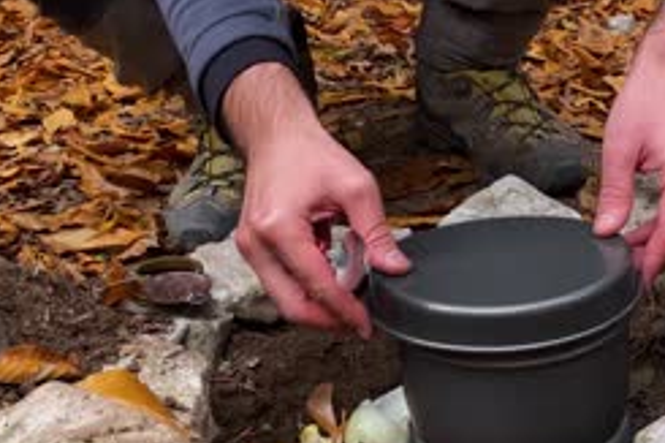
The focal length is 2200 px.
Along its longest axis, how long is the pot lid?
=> Around 0.16 metres.
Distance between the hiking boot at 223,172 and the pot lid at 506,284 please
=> Around 0.64 metres.
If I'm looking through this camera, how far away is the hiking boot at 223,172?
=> Around 1.94 metres.
